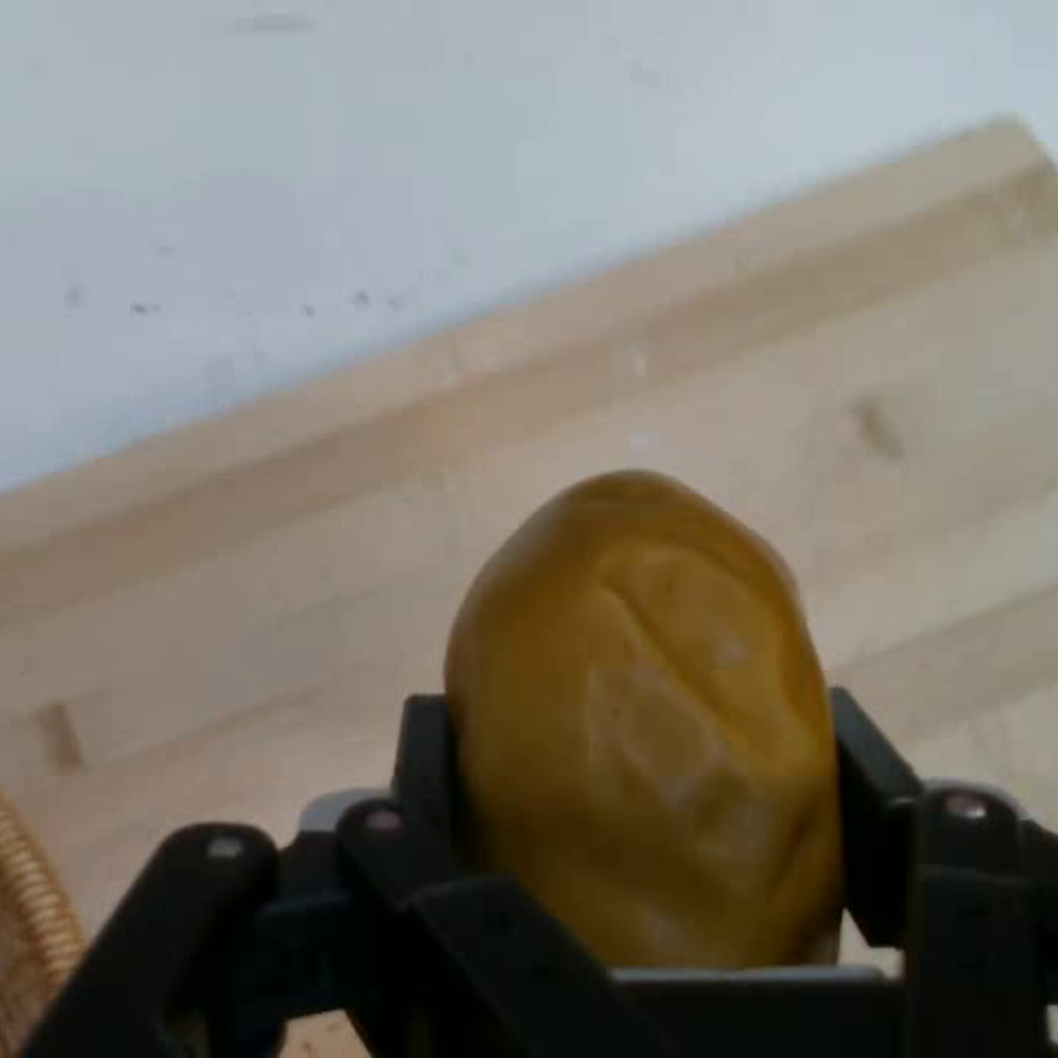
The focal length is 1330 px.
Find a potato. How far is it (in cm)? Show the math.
Position in the image: (642, 717)
Endpoints: (456, 738), (830, 707)
Size in pixels = sqrt((830 - 456)^2 + (738 - 707)^2) = 375 px
True size ≈ 4.4 cm
Distance from the camera = focal length * true size / size in pixels = 1330 * 4.4 / 375 = 15.6 cm
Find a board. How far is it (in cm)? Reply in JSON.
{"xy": [336, 574], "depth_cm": 39.1}
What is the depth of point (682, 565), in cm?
15.8
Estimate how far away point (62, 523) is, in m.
0.40
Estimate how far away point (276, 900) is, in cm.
13.2
